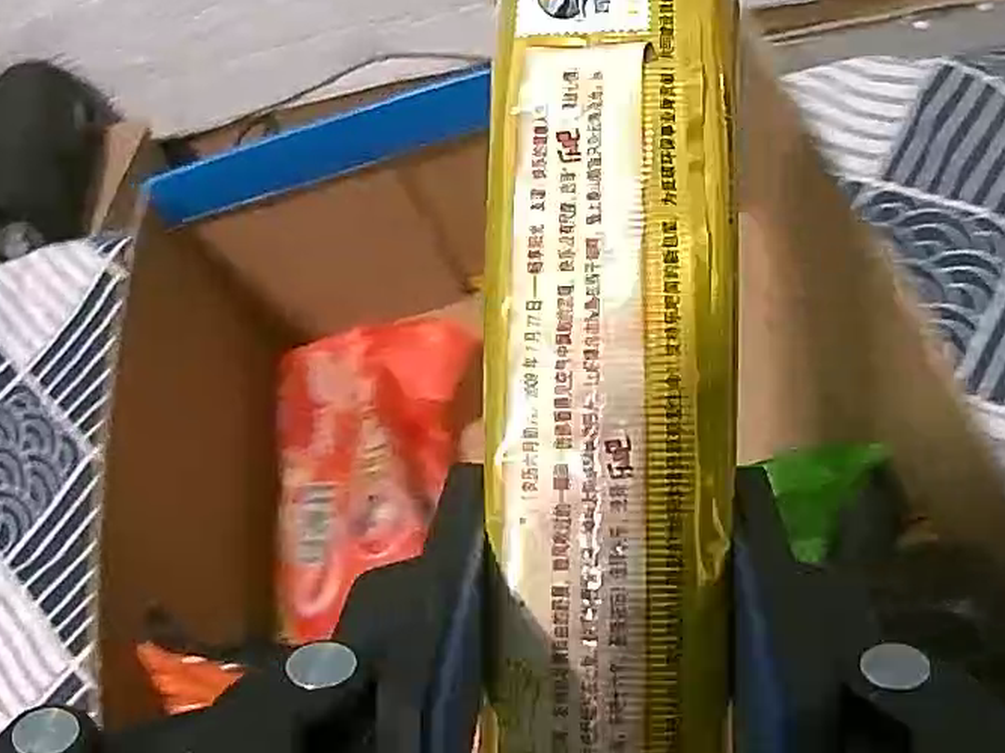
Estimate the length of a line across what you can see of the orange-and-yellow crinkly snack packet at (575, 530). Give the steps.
Physical size ≈ 2.8 cm
Endpoints: (488, 530), (730, 530)
Size in pixels = 730 - 488 = 242 px
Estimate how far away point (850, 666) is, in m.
0.080
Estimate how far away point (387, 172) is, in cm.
32.9
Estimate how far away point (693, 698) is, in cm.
9.5
